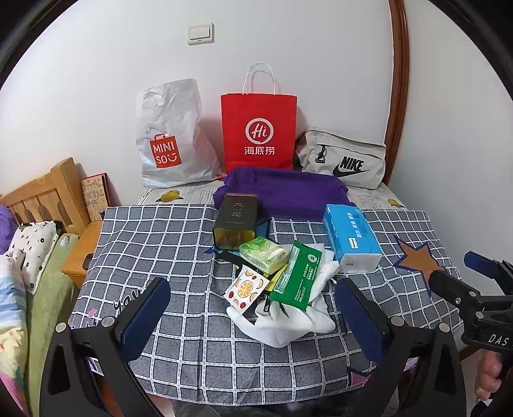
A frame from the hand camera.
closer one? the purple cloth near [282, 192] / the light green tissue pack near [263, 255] Closer: the light green tissue pack
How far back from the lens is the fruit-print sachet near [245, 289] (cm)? 28.9 centimeters, roughly.
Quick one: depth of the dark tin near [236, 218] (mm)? 375 millimeters or so.
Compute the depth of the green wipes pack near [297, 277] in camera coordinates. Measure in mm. Looks like 285 millimeters.
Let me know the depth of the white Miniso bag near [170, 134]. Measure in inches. The camera is 18.1 inches from the white Miniso bag near [170, 134].
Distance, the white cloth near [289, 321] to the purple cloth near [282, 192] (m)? Just about 0.397 meters.
